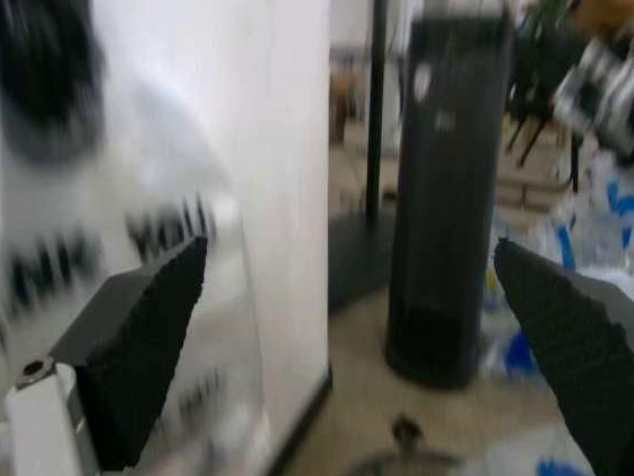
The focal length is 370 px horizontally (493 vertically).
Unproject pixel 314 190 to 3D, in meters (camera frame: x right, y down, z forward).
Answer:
(-0.003, -0.066, 0.696)

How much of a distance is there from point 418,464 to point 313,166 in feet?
1.53

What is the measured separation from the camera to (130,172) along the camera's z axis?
12.16 inches

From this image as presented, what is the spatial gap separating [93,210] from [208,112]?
170 mm

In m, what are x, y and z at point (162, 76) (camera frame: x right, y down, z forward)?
(-0.152, -0.119, 0.365)

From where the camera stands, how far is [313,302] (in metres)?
0.75

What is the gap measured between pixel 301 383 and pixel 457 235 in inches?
15.68

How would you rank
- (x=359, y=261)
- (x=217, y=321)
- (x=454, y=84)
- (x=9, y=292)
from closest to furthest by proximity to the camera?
(x=9, y=292) < (x=217, y=321) < (x=454, y=84) < (x=359, y=261)

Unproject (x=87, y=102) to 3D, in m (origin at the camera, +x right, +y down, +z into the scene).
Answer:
(-0.171, -0.076, 0.277)

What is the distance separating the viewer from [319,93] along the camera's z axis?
26.29 inches

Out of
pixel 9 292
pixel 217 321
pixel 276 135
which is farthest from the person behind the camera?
pixel 276 135

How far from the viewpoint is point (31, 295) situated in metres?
0.27

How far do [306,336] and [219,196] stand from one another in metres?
0.41

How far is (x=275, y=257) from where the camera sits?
60.0cm

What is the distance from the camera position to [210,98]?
42.8 cm

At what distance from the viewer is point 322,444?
72.3cm

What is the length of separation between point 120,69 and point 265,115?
24.8 cm

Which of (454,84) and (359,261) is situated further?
(359,261)

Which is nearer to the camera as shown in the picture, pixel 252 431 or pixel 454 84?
pixel 252 431

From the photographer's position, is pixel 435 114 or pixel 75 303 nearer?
pixel 75 303

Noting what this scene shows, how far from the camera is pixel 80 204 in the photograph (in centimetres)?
28.9

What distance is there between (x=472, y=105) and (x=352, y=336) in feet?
1.75

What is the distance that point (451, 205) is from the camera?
0.76 metres
